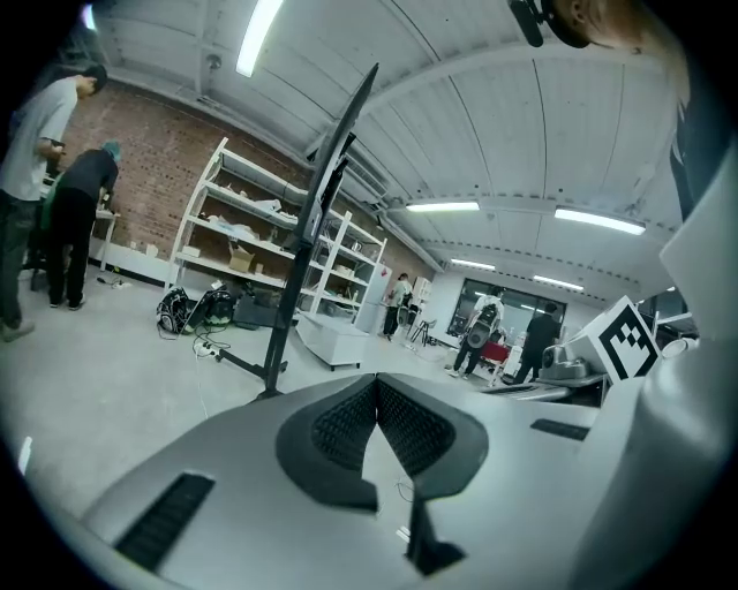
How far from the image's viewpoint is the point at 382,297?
3.772 metres

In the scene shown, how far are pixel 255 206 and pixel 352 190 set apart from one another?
70.38 inches

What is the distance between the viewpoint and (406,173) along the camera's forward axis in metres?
2.382

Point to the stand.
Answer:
(307, 244)

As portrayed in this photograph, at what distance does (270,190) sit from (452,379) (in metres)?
4.179

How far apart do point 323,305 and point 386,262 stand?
6.833ft

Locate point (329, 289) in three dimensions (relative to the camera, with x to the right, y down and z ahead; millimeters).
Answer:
(-834, -81, 3439)

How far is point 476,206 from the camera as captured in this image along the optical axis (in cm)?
198.1

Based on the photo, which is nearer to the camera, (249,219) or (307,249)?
(307,249)

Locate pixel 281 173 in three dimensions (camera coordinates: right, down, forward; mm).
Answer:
(-1376, -1872, 2214)

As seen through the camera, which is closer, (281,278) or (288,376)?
(288,376)

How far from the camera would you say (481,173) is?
5.754 feet

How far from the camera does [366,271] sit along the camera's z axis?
348.6 cm

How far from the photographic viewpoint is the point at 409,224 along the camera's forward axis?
4187 millimetres

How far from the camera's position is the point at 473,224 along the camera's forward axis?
9.872 ft

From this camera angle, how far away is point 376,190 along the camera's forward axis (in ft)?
8.899

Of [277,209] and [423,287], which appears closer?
[277,209]

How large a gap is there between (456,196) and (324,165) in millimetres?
2875
